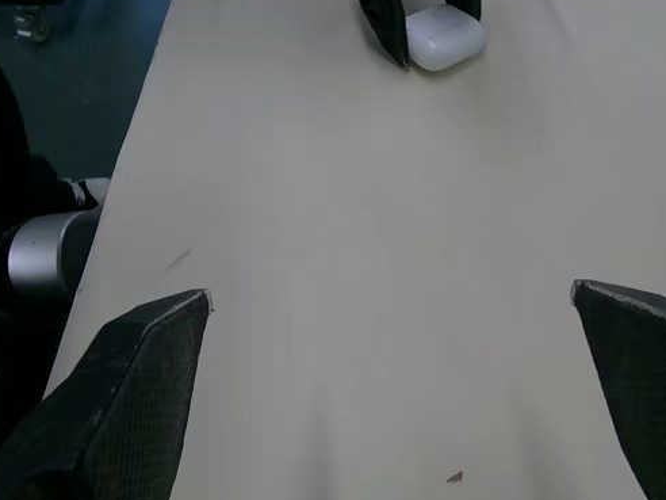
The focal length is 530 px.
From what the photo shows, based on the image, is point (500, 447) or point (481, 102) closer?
point (500, 447)

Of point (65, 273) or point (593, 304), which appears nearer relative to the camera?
point (593, 304)

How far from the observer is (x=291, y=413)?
8.15 inches

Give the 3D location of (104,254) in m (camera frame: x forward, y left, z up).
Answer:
(0.257, 0.109, -0.002)

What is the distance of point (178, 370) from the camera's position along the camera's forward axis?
0.085 metres

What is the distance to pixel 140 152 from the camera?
29.5 centimetres

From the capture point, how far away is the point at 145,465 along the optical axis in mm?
70

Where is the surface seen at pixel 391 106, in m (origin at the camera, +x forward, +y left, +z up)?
(0.303, -0.034, 0.082)

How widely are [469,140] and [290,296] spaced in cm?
13.4

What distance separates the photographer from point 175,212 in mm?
269

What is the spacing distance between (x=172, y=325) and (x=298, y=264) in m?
0.162

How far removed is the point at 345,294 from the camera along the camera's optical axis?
23.6cm

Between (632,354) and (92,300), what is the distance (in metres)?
0.225

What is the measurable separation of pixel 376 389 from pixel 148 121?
20.3cm

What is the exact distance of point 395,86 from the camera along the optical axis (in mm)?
312

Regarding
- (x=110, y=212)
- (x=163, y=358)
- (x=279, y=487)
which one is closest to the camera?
(x=163, y=358)

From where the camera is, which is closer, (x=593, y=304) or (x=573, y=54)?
(x=593, y=304)

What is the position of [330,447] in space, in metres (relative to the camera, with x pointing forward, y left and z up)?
(0.200, 0.001, -0.075)

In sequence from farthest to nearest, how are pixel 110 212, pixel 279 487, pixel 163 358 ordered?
pixel 110 212
pixel 279 487
pixel 163 358

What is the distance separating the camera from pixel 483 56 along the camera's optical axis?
0.325 meters

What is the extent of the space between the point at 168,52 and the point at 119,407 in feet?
1.038

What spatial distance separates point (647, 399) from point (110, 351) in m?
0.078

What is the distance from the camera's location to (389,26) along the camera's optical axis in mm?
307
